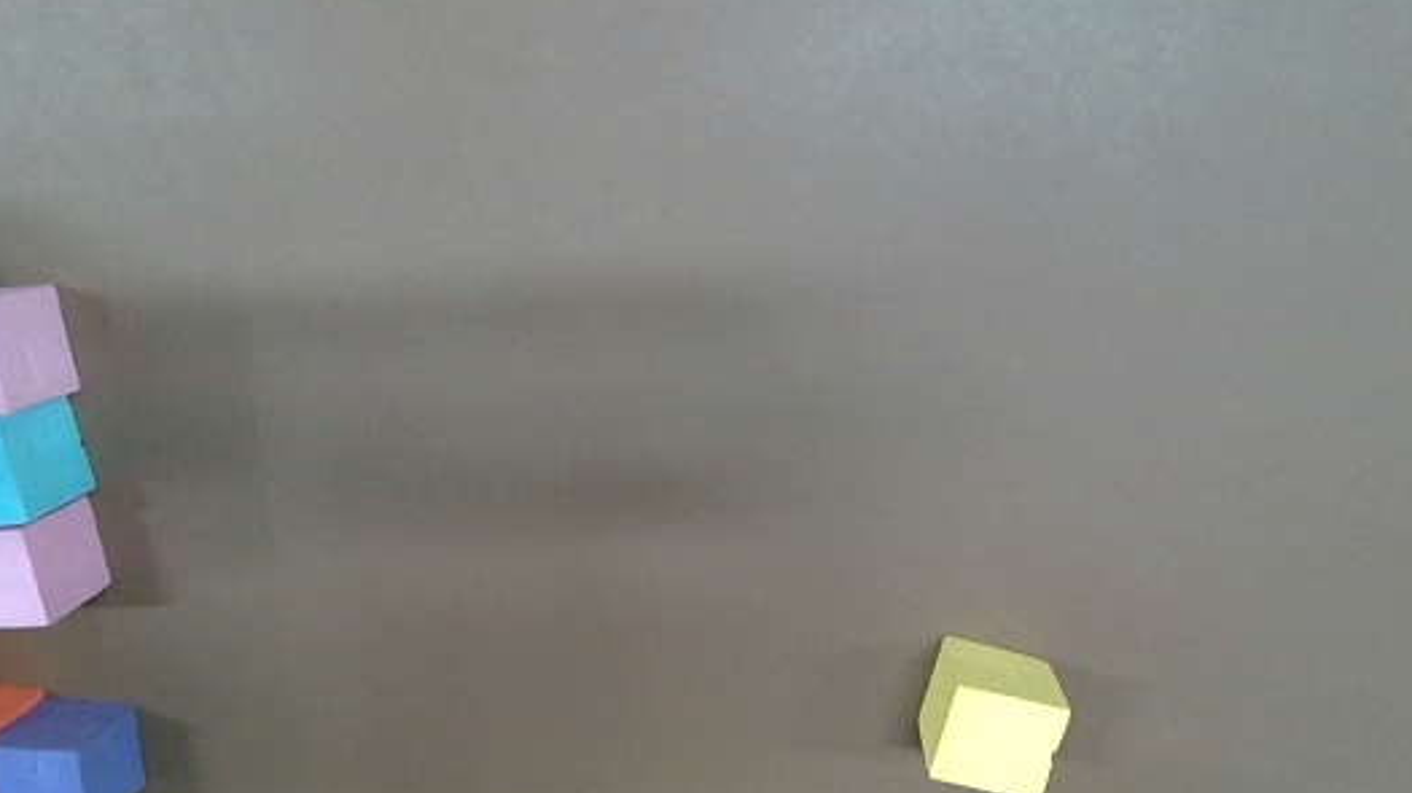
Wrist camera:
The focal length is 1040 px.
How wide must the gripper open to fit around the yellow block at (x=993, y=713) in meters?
About 0.077 metres

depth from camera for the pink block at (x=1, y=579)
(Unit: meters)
About 0.583 metres

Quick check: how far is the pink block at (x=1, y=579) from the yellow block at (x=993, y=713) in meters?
About 0.556 metres

